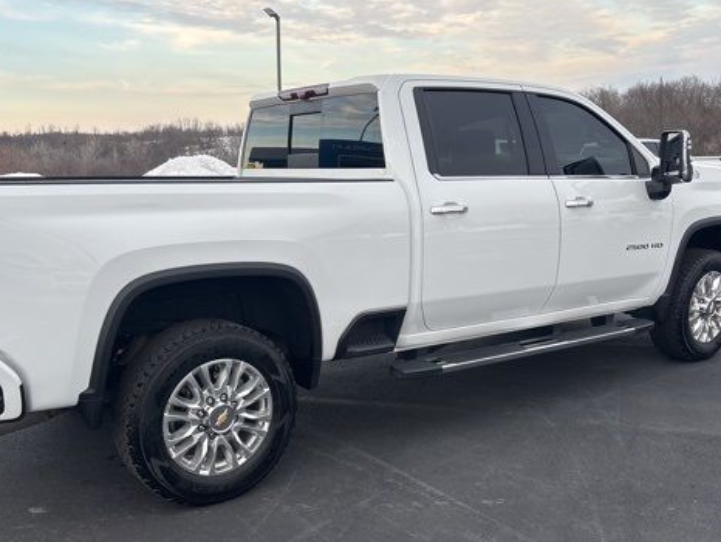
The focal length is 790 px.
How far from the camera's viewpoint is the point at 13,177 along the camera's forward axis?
11.6 feet

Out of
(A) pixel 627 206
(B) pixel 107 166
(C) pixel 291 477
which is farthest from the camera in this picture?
(B) pixel 107 166

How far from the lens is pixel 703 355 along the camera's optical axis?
613 centimetres

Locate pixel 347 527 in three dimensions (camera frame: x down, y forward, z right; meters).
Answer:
(1.15, 3.49, -0.06)

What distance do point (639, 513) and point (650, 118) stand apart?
45187mm

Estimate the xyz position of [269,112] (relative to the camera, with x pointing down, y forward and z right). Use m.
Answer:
(-1.12, 5.58, -0.64)

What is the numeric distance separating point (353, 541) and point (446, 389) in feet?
7.70

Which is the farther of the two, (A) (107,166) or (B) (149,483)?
(A) (107,166)

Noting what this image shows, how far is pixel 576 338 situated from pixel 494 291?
2.71 ft

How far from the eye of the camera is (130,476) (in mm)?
4075

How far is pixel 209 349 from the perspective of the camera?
141 inches

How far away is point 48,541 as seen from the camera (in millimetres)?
3368

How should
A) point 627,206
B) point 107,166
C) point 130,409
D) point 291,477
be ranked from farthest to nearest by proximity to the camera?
point 107,166 → point 627,206 → point 291,477 → point 130,409

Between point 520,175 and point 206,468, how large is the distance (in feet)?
8.34

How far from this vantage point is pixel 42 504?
3.74m

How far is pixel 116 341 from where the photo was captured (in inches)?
146

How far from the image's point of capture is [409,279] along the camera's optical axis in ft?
13.9

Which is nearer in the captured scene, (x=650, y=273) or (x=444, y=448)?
(x=444, y=448)

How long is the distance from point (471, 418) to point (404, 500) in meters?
1.29

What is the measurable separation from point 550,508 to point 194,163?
1225 inches

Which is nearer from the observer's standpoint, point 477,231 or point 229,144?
point 477,231

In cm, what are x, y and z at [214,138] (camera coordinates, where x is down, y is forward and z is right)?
(-864, 5164, -958)

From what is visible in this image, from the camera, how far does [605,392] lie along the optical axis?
5445 millimetres
